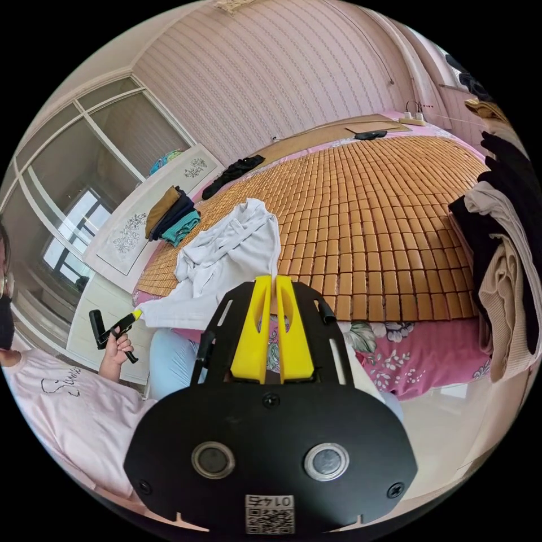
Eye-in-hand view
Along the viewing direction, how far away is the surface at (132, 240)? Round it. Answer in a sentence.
In camera coordinates, the surface at (132, 240) has a depth of 113 cm.
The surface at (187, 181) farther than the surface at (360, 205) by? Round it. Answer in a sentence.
The depth gap between the surface at (360, 205) and the farther surface at (187, 181) is 121 cm.
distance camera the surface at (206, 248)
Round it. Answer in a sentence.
The distance between the lens and the surface at (206, 248) is 62 cm.
